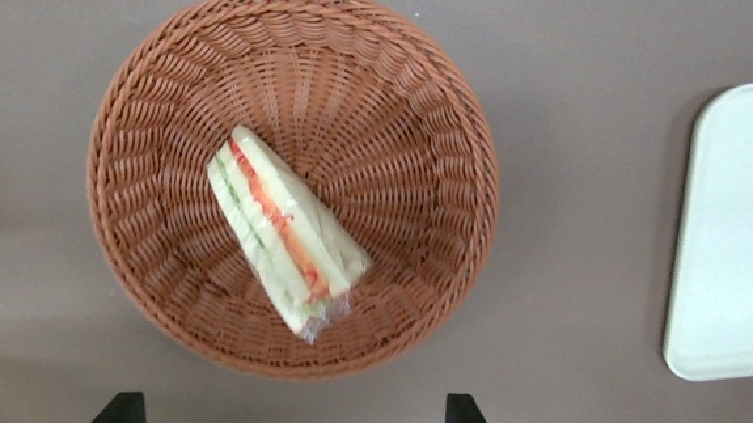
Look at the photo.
Figure out whether the round reddish-brown basket or the sandwich is nearer the camera. Answer in a sentence.
Answer:
Measured from the camera, the closer of the sandwich and the round reddish-brown basket is the sandwich.
From this photo, how wide is the round reddish-brown basket? Answer in a sentence.
Answer:
The breadth of the round reddish-brown basket is about 11.3 inches.
From the camera, how far is the cream tray? Answer in a sentence.
Answer:
The z-distance from the camera to the cream tray is 16.8 inches.
